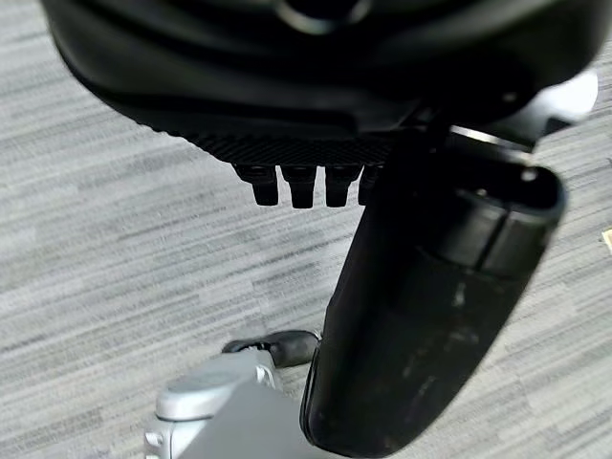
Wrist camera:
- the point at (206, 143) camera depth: 76 mm.
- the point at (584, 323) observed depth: 652 mm.
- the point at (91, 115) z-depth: 610 mm.
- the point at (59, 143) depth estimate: 588 mm.
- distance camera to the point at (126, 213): 591 mm.
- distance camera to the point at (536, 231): 44 mm.
